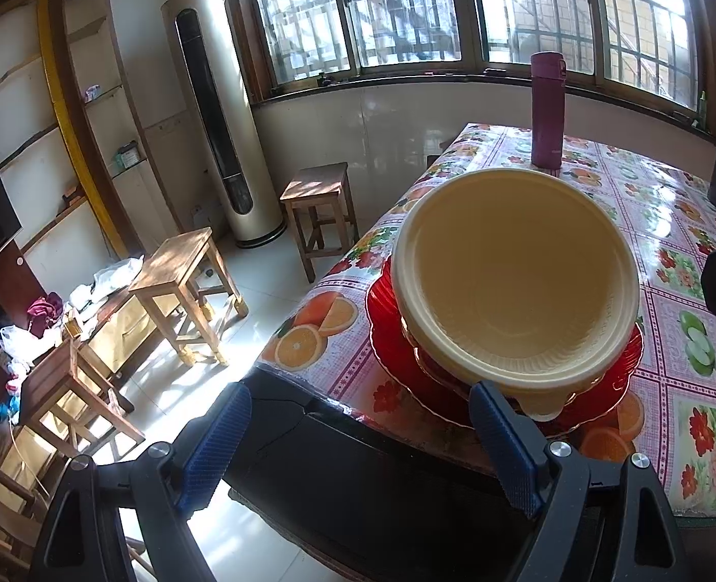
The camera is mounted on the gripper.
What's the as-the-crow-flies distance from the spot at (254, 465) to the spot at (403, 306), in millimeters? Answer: 142
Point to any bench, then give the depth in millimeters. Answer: (321, 186), 1296 millimeters
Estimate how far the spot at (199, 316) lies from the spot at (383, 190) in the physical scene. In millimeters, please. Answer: 1214
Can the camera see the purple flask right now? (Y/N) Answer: Y
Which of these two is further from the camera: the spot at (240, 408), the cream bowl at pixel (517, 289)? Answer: cream bowl at pixel (517, 289)
